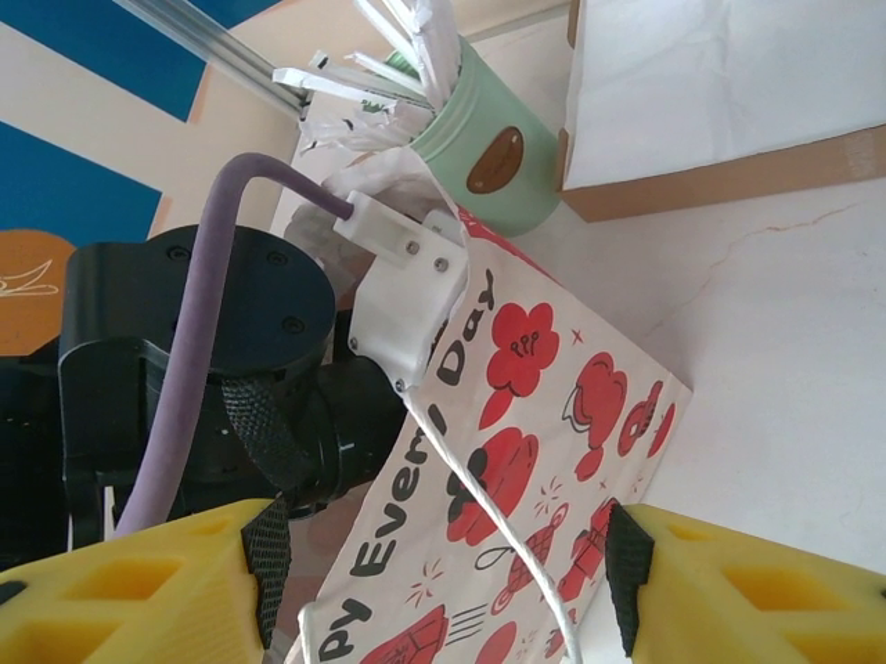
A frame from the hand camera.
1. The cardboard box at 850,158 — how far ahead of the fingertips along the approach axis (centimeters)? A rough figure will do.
I'd say 26 centimeters.
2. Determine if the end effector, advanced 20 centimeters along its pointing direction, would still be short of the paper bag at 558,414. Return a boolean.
False
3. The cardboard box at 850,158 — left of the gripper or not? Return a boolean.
False
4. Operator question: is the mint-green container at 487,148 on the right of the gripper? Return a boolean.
True
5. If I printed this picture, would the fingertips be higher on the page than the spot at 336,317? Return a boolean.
False.
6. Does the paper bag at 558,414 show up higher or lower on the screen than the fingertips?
The paper bag at 558,414 is higher in the camera image.
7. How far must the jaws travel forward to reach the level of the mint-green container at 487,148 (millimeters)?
About 354 millimeters, forward only.
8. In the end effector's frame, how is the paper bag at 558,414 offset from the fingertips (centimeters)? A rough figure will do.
Move the gripper 5 centimeters right, 7 centimeters down and 13 centimeters forward.
